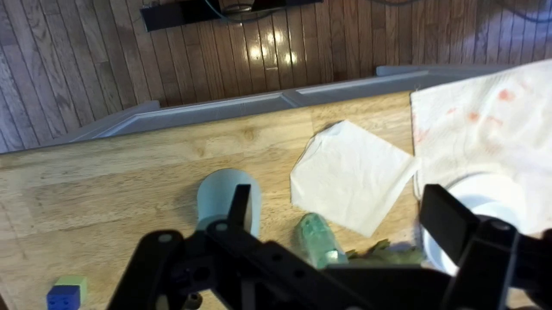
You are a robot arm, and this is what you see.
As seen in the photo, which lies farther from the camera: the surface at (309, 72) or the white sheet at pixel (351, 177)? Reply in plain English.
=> the surface at (309, 72)
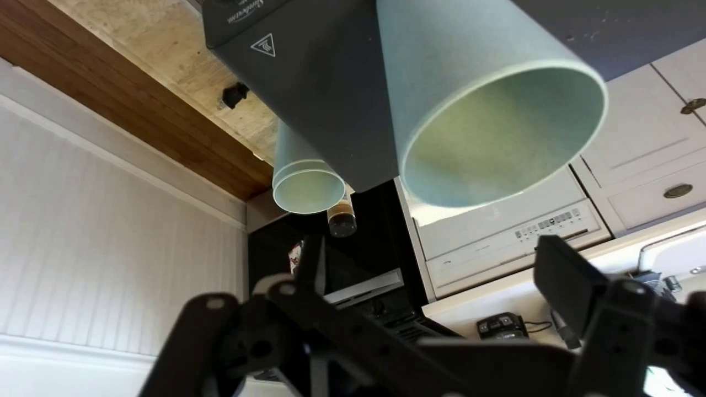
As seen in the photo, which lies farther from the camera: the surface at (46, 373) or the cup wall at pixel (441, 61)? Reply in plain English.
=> the surface at (46, 373)
